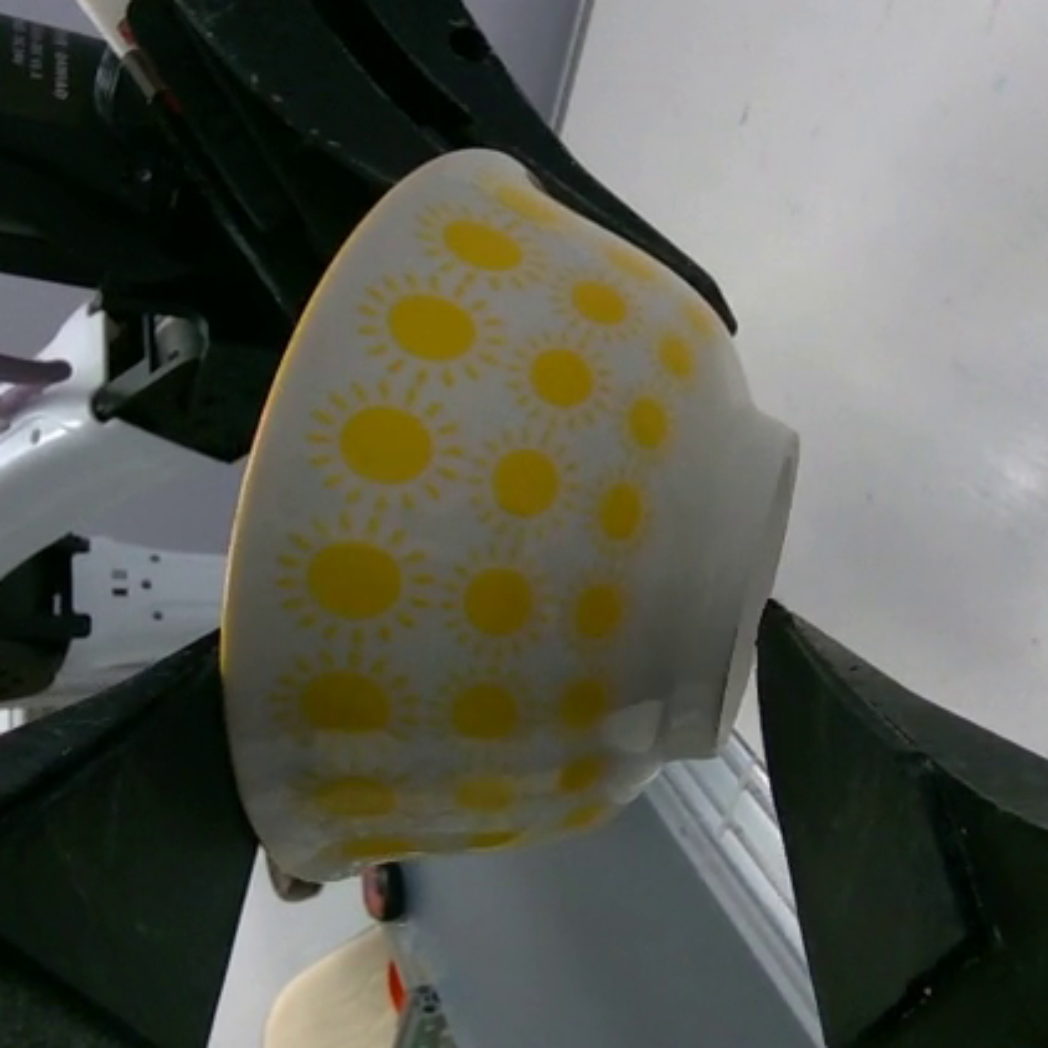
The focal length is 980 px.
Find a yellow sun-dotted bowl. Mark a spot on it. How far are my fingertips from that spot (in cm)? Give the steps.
Where the fingertips would meet: at (523, 625), depth ≈ 14.9 cm
Yellow sun-dotted bowl: at (520, 485), depth ≈ 11.6 cm
Forward = object depth - fingertip depth = 11.6 - 14.9 = -3.3 cm
Right of the fingertips ≈ 0.1 cm
Down from the fingertips ≈ -2.1 cm
Total distance = √(forward² + right² + down²) = √((-3.3)² + 0.1² + (-2.1)²) = 3.9 cm
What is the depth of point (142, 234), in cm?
27.2
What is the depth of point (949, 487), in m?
0.434
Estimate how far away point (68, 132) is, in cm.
25.0
